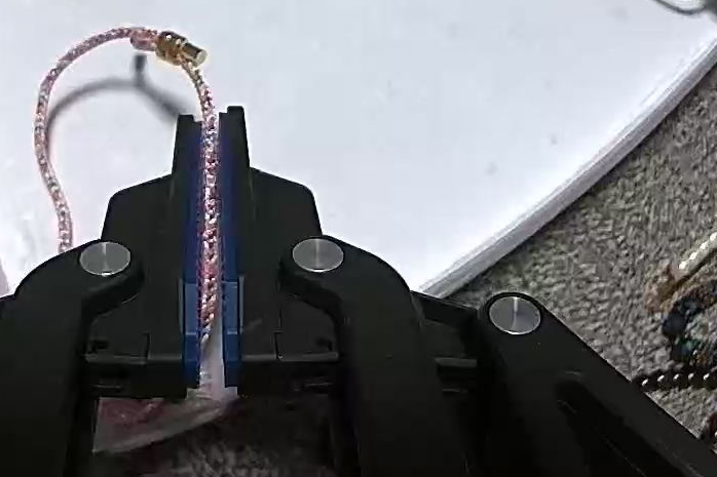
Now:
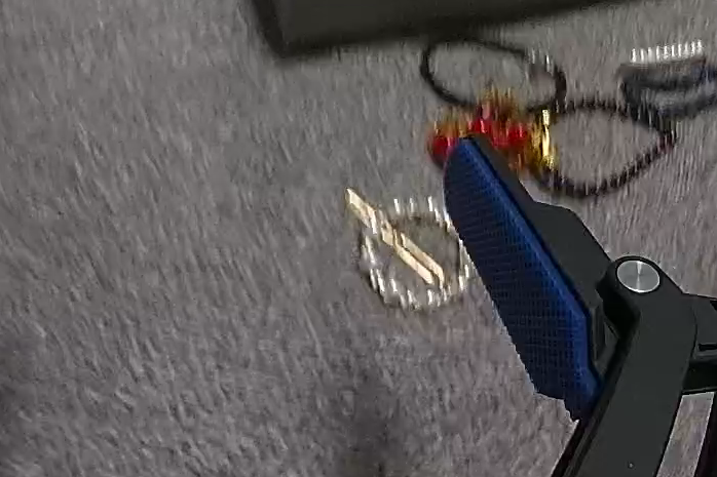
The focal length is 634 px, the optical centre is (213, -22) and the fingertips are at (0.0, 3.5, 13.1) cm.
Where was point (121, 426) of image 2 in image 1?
out of view
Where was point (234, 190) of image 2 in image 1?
out of view
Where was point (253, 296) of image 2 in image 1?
out of view
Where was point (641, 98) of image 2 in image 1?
[689, 339]
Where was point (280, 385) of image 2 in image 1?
out of view
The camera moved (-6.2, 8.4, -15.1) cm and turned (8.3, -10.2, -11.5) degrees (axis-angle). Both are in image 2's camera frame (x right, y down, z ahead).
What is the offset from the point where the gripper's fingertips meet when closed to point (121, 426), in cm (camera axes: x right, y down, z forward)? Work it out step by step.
Same point in image 1: out of view, so can't triangulate
Depth ≈ 13.9 cm
Right of the camera ≈ -2.5 cm
Down from the camera ≈ 12.1 cm
From the fingertips = (right, down, depth) - fingertips = (-2.5, 12.1, 13.9) - (0.0, 3.5, 13.1) = (-2.5, 8.6, 0.8) cm
Would closing now pinch that exact spot? no
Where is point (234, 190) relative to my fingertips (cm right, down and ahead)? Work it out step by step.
Same point in image 1: out of view, so can't triangulate
Depth ≈ 20.3 cm
Right of the camera ≈ 0.7 cm
Down from the camera ≈ 7.1 cm
From the fingertips = (right, down, depth) - fingertips = (0.7, 7.1, 20.3) - (0.0, 3.5, 13.1) = (0.7, 3.6, 7.2) cm
Would closing now pinch that exact spot? no
